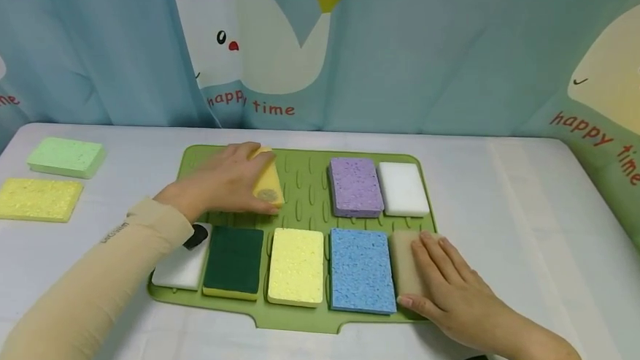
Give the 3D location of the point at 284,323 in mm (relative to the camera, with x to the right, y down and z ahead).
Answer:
(-43, 199, 424)

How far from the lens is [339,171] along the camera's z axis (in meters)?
0.56

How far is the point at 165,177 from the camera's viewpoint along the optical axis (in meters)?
0.57

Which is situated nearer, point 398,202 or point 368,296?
point 368,296

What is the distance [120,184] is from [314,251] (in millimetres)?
362

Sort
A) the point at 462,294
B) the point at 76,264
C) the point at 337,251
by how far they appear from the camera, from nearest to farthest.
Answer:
the point at 76,264
the point at 462,294
the point at 337,251

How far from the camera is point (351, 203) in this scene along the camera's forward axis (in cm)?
52.0

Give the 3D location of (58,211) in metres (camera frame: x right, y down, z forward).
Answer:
(-0.387, 0.051, 0.453)

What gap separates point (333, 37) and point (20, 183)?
534 mm

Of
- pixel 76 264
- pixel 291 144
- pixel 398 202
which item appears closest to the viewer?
pixel 76 264

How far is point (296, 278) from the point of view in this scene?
43.1 cm

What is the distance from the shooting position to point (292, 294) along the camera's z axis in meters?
0.42

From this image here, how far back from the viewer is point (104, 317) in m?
0.26

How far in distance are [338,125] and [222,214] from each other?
0.946ft

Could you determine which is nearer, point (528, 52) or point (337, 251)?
point (337, 251)

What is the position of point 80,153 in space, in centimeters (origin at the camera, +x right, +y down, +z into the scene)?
(-39.5, -5.1, 51.6)

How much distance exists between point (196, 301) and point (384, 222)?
11.63 inches

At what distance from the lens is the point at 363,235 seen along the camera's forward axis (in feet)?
1.64

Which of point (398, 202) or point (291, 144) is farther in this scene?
point (291, 144)

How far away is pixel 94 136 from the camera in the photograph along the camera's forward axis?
1.828ft

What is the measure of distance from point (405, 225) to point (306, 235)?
158 millimetres

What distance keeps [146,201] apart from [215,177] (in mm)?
87

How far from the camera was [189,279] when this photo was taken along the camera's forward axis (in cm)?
42.5
